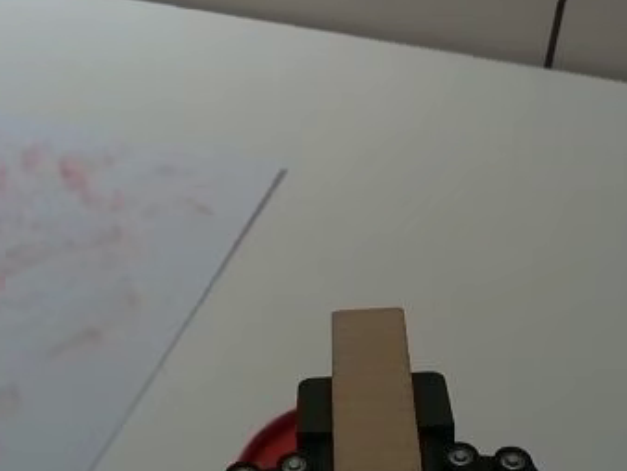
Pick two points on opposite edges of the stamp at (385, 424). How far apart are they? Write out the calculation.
Actual size ~ 1.7 cm
Edge pixels: (331, 428), (416, 423)
Size in pixels = sqrt((416 - 331)**2 + (428 - 423)**2) = 85 px
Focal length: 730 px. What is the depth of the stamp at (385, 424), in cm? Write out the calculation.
Distance = focal length * actual size / size in pixels = 730 * 1.7 / 85 = 14.6 cm
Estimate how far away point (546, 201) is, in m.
0.329
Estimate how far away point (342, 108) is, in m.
0.381
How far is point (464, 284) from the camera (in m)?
0.282
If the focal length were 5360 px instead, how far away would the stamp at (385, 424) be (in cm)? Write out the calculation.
Distance = focal length * actual size / size in pixels = 5360 * 1.7 / 85 = 107.2 cm
